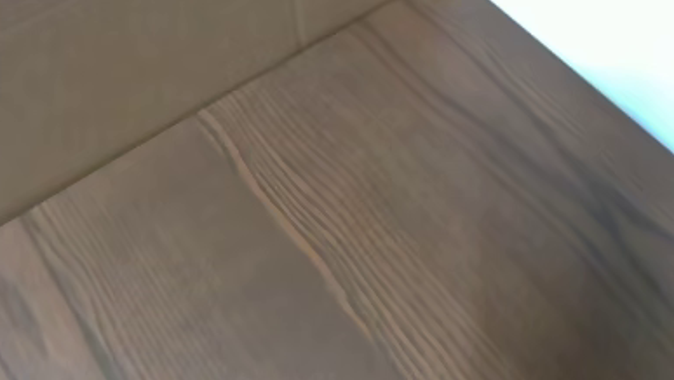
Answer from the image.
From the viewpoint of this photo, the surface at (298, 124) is 0.583 m away.
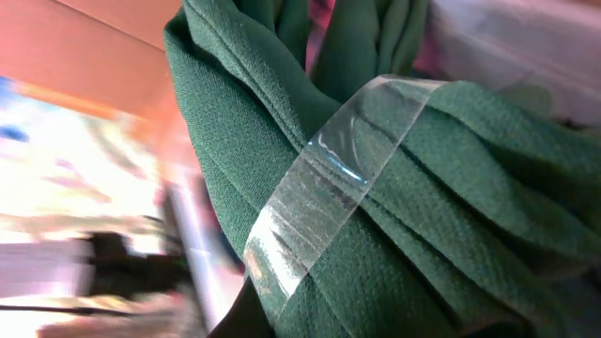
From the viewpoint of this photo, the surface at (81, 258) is 0.415 m away.
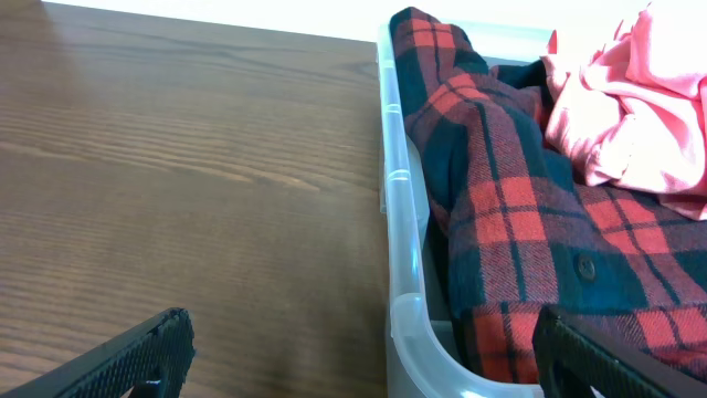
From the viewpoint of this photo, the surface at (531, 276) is 0.137 m away.
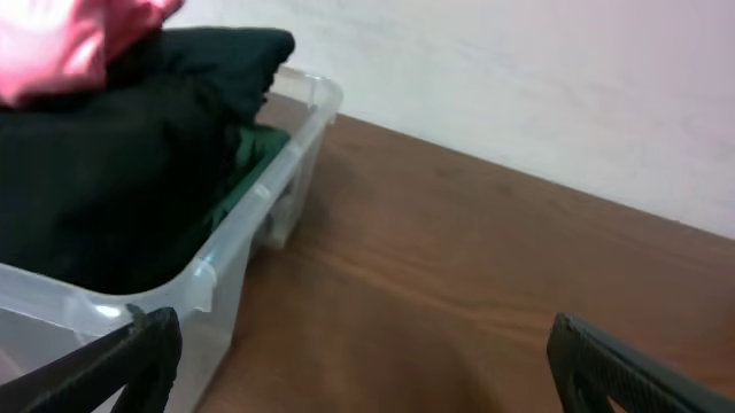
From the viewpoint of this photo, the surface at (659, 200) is 0.568 m away.
